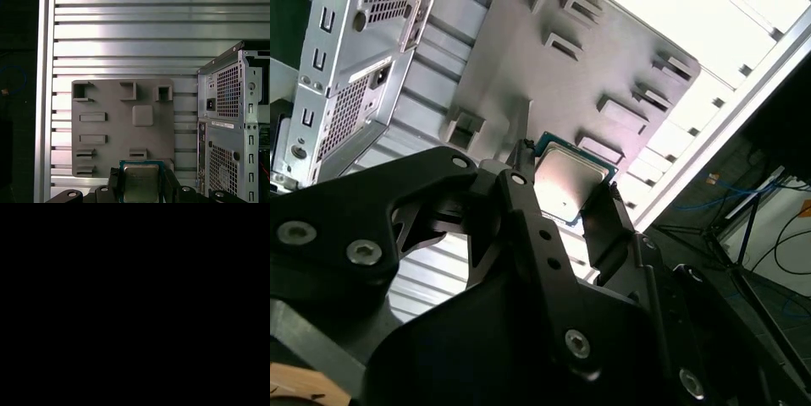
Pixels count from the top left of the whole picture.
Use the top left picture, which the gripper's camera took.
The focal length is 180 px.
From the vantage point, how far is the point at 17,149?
4.026 ft

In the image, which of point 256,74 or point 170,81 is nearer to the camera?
point 256,74

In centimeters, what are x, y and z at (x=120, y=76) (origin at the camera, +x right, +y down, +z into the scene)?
(-3.3, -5.5, 39.8)

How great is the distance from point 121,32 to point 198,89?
0.207 m

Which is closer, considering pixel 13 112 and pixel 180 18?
pixel 180 18

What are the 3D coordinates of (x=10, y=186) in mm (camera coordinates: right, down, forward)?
(-861, 590, 1216)

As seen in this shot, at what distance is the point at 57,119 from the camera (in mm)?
395

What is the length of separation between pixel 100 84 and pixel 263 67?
286 mm

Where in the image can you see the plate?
(122,129)

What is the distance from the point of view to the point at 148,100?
1.270ft

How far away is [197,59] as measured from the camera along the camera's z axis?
1.302 feet

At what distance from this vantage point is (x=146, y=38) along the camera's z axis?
1.316 feet

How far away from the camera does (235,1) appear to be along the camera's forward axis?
1.317 ft

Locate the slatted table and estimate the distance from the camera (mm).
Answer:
(122, 47), 401 mm

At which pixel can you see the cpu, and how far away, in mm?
(141,184), 145 mm

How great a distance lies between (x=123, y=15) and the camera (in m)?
0.405

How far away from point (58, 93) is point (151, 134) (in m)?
0.225

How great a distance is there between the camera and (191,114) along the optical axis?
392 millimetres

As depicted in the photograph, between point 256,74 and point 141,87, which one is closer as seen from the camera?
point 256,74

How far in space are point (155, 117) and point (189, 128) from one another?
0.078 m
